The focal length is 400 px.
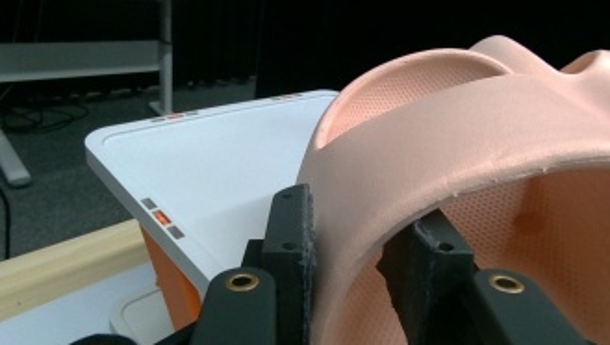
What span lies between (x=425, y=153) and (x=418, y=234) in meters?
0.018

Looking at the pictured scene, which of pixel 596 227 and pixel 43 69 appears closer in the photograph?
pixel 596 227

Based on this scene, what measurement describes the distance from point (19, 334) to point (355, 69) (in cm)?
151.6

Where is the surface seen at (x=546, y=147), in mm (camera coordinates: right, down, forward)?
(46, -5, 76)

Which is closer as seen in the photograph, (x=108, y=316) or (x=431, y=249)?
(x=431, y=249)

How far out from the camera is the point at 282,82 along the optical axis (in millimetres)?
1694

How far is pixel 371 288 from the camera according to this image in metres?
0.128

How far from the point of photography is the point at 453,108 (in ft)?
0.304

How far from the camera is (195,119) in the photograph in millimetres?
296

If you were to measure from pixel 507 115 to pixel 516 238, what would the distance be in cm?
10.6

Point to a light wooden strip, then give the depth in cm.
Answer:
(21, 279), 37.9 cm

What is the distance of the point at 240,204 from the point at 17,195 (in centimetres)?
157.0

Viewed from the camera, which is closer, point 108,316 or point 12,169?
point 108,316

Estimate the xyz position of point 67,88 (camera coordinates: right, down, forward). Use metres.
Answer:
(-1.209, -0.429, 2.090)

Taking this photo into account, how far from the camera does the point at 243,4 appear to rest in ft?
7.964

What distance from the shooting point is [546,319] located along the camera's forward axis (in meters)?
0.059

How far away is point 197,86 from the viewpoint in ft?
8.249

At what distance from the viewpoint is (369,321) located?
121 mm
